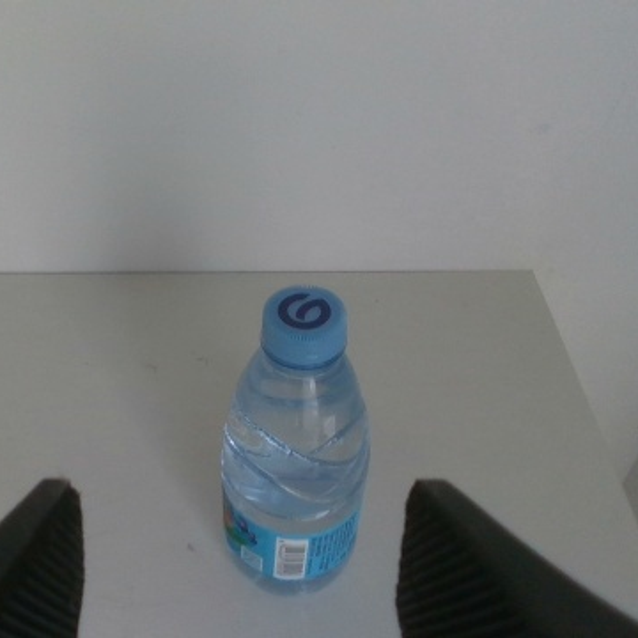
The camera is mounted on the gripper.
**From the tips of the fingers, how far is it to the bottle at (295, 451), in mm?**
216 mm

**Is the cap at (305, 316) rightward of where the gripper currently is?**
Yep

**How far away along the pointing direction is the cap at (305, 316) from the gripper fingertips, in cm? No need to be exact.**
19 cm

